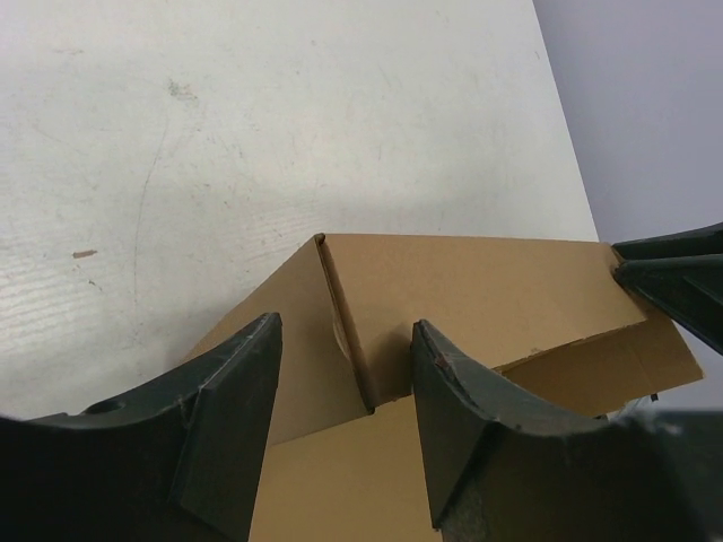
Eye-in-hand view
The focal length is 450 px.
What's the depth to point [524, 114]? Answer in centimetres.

61.8 cm

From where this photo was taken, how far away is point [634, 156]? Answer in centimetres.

70.7 cm

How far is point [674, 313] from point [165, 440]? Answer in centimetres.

31.5 cm

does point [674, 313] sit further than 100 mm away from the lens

yes

